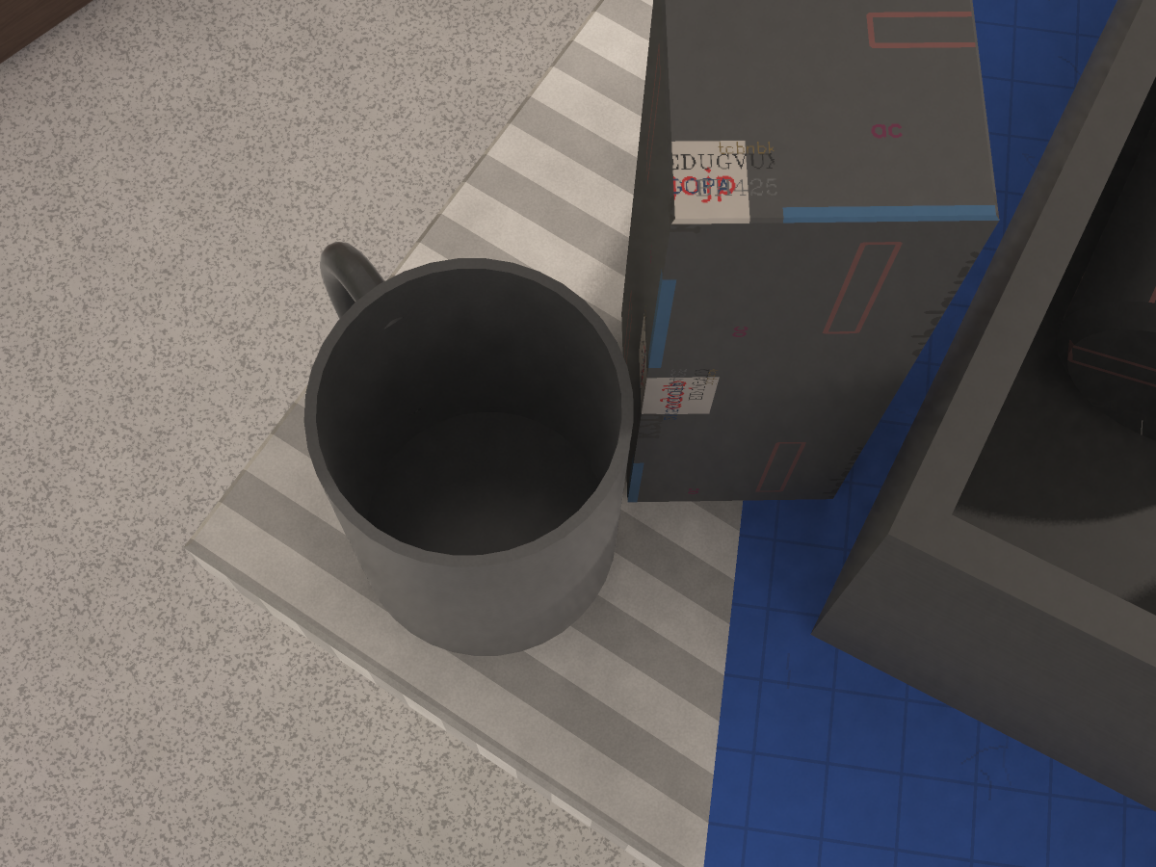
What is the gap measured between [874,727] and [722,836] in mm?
58

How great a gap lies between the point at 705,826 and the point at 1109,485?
173 millimetres

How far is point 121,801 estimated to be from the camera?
1.224 metres

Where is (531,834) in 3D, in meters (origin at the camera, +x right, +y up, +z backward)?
(-0.037, -0.320, -1.220)

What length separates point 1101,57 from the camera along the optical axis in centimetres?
48.4

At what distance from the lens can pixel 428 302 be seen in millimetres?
416

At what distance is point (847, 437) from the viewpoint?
0.441 metres

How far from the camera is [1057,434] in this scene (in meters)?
0.505

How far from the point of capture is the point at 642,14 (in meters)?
0.560

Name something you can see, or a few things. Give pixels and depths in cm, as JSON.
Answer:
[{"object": "mug", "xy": [471, 445], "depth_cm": 50.0}]

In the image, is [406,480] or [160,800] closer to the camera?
[406,480]

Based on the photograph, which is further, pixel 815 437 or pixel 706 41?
pixel 815 437

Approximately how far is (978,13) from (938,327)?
0.417 feet

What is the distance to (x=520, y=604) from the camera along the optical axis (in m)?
0.421

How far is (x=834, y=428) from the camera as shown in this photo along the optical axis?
432mm

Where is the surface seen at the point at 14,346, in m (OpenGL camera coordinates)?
(-0.497, 0.077, -1.351)

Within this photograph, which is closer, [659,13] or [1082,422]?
[659,13]

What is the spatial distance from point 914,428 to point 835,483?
3.0cm
